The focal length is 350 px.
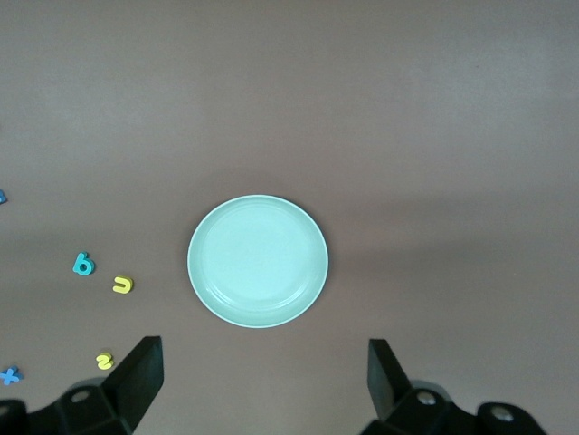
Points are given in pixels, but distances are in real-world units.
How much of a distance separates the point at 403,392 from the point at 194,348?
1.634 feet

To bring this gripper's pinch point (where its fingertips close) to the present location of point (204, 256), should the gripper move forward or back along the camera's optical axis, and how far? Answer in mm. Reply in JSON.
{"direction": "forward", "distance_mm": 342}

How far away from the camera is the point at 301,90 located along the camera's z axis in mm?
474

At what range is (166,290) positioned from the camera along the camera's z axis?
0.527 m

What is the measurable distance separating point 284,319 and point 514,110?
1.459 feet

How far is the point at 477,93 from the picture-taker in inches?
19.03

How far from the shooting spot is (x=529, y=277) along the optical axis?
0.542 m

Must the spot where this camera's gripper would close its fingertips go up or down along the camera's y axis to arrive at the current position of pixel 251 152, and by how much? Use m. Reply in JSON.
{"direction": "up", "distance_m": 0.152}

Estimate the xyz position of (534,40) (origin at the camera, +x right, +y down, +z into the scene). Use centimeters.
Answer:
(33.0, -24.3, 47.2)

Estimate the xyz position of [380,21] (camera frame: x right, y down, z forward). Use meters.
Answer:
(0.117, -0.261, 0.460)

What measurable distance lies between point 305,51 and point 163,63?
189 millimetres

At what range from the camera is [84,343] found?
54.0 centimetres

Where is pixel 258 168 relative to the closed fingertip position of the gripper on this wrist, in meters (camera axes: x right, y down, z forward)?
(-0.036, -0.131, 0.330)

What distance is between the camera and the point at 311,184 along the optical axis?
0.501 meters

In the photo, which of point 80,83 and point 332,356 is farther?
point 332,356

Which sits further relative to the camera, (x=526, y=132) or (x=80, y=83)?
(x=526, y=132)

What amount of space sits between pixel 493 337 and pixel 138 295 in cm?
56.4

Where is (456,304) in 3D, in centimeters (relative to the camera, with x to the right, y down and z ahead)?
(25.9, 13.4, 54.7)

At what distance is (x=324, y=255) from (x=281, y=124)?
193 mm

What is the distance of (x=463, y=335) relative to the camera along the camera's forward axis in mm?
559

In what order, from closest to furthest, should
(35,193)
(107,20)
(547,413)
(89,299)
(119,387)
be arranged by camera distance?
(119,387), (107,20), (35,193), (89,299), (547,413)

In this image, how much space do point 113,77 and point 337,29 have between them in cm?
30.4

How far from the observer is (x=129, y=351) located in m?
0.546

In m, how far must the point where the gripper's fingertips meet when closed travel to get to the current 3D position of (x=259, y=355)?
0.424

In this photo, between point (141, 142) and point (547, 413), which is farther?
point (547, 413)

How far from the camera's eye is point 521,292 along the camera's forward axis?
547 millimetres

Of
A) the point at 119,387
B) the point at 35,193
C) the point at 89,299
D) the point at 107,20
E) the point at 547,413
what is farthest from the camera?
the point at 547,413
